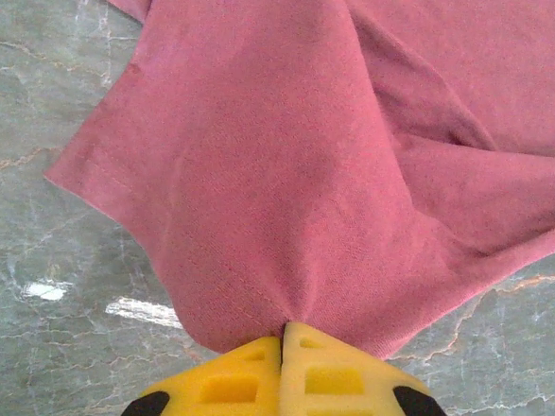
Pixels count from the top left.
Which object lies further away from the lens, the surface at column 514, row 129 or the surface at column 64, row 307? The surface at column 514, row 129.
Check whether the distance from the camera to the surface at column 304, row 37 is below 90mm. No.
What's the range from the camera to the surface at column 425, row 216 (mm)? Approx. 188mm.
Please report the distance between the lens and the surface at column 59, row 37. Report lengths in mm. Approx. 144mm.
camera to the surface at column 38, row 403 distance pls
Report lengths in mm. Approx. 163mm.
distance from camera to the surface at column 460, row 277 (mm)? Approx. 185mm.
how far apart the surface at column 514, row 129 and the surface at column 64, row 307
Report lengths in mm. Approx. 245mm.
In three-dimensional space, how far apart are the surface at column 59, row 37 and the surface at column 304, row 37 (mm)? Approx. 97mm.
